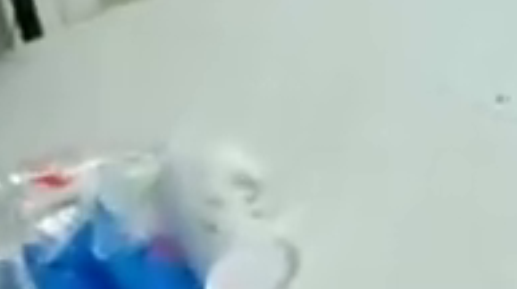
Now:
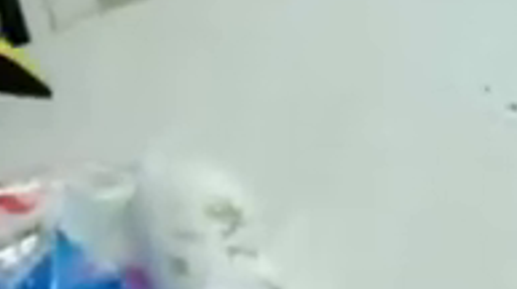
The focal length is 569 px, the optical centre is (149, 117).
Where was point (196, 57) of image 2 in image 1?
[205, 50]
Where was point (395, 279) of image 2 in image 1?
[392, 246]
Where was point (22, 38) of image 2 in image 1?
[35, 32]
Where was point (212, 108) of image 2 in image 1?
[223, 97]
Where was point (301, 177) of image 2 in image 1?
[306, 159]
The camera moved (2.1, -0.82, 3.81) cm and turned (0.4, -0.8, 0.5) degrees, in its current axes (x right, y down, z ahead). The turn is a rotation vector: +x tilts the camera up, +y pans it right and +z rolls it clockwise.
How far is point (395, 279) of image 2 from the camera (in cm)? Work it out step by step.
In image 1: (392, 246)
Lens distortion: too large to triangulate
Depth by eye ≈ 28.0 cm
